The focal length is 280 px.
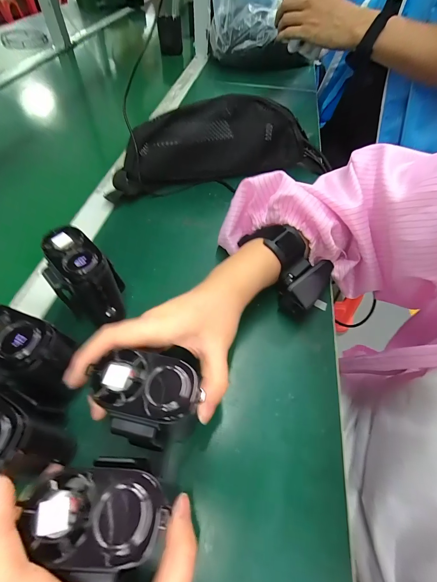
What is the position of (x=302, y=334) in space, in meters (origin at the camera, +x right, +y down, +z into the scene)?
(0.084, 0.044, 0.284)

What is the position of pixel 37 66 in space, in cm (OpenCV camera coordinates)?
(-56.7, -70.5, 84.8)

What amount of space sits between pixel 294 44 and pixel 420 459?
73.4 cm

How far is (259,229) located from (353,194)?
98mm

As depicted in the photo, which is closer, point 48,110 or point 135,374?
point 135,374

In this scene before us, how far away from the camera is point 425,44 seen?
1.615 feet

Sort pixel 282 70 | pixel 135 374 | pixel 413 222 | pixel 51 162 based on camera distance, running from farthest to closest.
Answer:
pixel 51 162, pixel 282 70, pixel 413 222, pixel 135 374

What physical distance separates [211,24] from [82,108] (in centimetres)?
56.6

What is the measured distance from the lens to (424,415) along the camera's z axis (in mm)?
225

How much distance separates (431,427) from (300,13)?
0.695 metres

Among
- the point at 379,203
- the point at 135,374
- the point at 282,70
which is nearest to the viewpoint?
the point at 135,374

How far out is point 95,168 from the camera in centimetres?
123.3

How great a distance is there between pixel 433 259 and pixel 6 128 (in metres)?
1.350

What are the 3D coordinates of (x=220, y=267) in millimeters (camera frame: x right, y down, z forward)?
(2, -22, 263)

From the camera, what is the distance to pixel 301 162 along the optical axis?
459 millimetres

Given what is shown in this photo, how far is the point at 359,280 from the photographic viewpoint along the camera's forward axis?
30.6 centimetres

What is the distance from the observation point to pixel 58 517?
0.132m

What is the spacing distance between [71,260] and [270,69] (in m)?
0.806

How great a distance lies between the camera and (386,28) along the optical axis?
458 mm

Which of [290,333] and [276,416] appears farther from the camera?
[290,333]

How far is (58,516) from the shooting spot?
0.433ft

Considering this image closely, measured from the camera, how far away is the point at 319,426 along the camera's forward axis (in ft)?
0.776

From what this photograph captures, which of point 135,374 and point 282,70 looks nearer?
point 135,374
